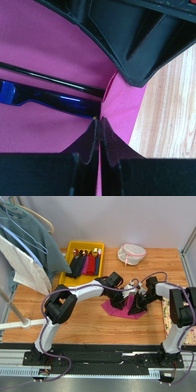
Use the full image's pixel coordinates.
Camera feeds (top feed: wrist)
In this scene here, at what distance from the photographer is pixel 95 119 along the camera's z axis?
13.7 centimetres

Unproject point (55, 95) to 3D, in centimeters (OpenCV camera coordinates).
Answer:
(-3.7, -0.2, 15.3)

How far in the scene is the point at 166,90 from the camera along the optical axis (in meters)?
0.186

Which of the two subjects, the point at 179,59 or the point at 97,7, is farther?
the point at 179,59

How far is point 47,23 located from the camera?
0.146 metres

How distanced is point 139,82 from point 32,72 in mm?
88

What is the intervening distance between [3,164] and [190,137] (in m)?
0.216

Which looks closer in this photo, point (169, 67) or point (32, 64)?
point (32, 64)

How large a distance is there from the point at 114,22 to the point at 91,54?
64mm

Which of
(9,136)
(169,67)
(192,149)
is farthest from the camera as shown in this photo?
(192,149)

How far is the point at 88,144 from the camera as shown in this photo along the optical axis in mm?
88

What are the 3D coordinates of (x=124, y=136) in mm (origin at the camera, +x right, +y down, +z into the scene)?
(26, 38, 175)

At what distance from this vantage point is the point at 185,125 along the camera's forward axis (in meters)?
0.199

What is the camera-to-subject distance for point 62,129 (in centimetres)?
16.2

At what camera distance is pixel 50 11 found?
145 millimetres

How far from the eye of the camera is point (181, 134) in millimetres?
200

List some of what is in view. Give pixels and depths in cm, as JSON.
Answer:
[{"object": "glossy blue-black knife", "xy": [6, 92], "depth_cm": 14.4}, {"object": "fork", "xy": [27, 72], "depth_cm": 14.7}]

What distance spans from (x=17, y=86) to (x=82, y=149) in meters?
0.093
